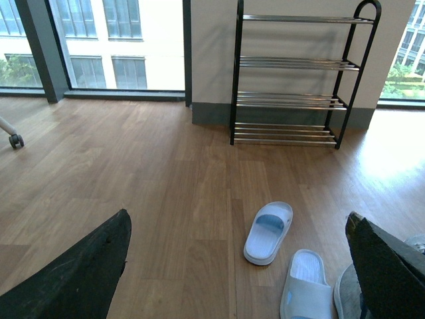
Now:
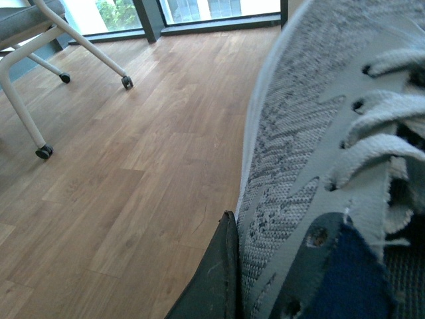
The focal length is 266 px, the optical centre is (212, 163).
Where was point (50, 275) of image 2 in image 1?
out of view
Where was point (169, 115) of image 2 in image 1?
[68, 180]
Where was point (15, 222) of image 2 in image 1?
out of view
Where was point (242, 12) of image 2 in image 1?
[148, 87]
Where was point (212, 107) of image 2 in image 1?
[119, 172]
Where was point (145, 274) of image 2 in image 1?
out of view
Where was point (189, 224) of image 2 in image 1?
hidden
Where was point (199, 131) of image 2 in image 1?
[103, 196]
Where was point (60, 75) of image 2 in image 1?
out of view
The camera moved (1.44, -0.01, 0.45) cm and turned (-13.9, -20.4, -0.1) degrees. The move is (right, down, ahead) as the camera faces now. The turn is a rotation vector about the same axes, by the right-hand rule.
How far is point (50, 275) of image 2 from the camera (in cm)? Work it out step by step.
In image 1: out of view, so can't triangulate
Depth by eye ≈ 67.5 cm
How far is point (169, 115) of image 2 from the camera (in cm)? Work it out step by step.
In image 1: (68, 180)
Lens distortion: small
Without the rotation = (68, 180) rotated by (13.9, 20.4, 0.1) degrees = (174, 116)
Parallax in x = 174 - 169 = 5 px, too small to triangulate
Depth by eye ≈ 105.5 cm
